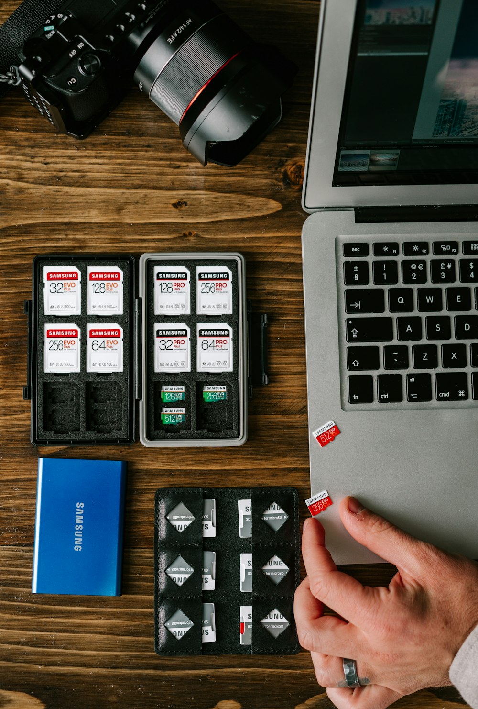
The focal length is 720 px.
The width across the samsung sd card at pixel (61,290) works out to 2.5 centimetres.
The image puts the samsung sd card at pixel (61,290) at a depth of 48.3 centimetres.
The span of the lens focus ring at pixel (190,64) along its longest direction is 7.0 centimetres.
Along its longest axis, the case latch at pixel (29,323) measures 6.6 centimetres.
